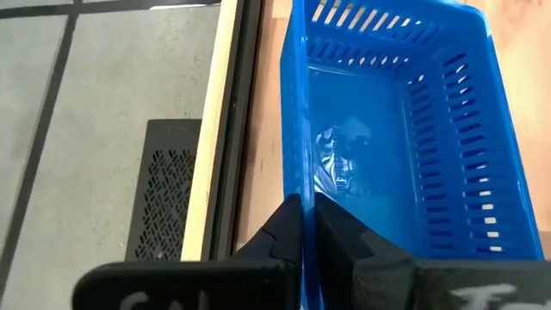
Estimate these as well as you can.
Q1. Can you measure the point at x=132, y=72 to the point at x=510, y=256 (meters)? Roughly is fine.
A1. About 1.5 metres.

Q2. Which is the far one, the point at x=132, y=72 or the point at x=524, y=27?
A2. The point at x=132, y=72.

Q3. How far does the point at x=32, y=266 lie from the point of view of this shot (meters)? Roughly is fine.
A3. About 1.2 metres.

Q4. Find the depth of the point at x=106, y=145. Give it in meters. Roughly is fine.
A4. About 1.2 metres.

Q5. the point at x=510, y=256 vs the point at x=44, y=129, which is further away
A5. The point at x=44, y=129.

